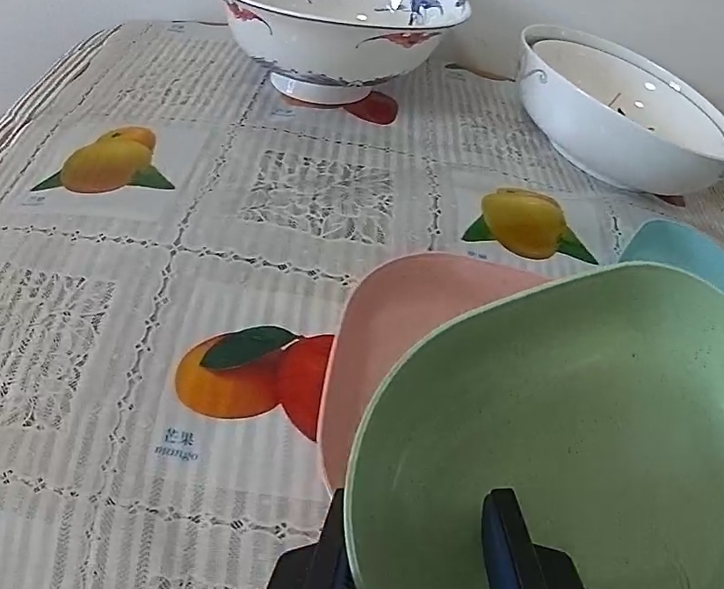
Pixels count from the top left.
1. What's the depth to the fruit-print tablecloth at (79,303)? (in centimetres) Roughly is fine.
22 centimetres
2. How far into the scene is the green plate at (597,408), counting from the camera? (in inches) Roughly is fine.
5 inches
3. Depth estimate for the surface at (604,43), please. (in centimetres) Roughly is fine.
42 centimetres
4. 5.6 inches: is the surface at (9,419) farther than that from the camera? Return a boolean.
true
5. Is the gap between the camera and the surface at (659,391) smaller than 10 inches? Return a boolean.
true
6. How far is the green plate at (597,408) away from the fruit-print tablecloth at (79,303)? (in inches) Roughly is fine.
8 inches
